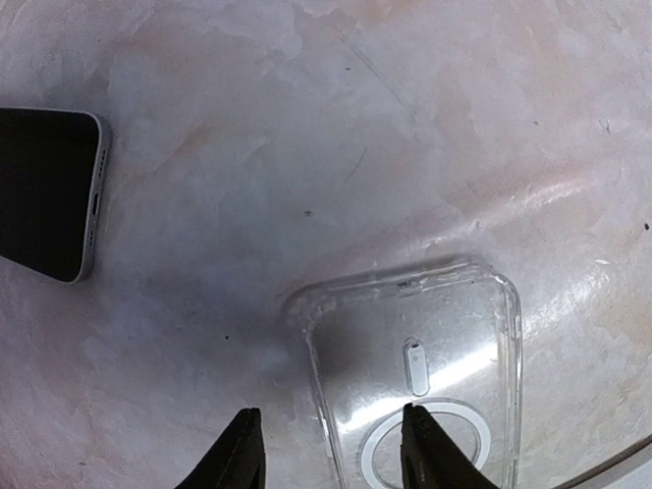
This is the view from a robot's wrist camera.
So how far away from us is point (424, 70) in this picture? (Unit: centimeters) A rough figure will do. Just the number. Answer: 11
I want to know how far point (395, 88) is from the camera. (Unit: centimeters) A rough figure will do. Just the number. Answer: 11
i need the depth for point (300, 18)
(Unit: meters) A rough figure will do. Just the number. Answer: 0.11
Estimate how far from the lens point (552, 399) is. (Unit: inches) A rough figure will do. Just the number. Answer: 5
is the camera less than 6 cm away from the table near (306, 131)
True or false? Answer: False
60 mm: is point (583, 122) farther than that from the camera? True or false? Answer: True
